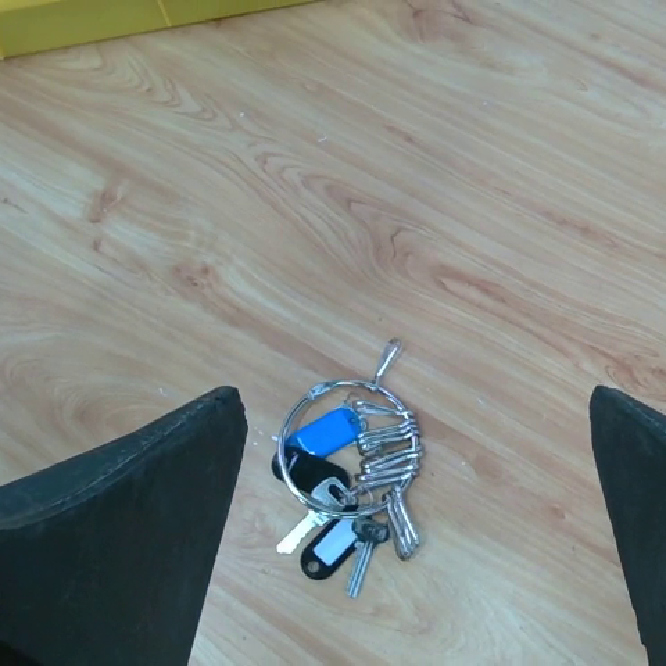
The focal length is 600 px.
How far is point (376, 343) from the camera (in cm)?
38.8
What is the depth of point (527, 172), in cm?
43.4
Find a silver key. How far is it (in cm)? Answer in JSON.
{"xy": [330, 489], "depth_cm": 35.5}
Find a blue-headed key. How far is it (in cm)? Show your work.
Pixel: (326, 433)
Edges: (301, 449), (358, 416)
Apparent span = √((358 - 301)² + (449 - 416)²) = 66 px
Physical span ≈ 3.9 cm
Depth = focal length · physical span / apparent span = 600 · 3.9 / 66 = 35.5 cm
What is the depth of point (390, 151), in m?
0.435
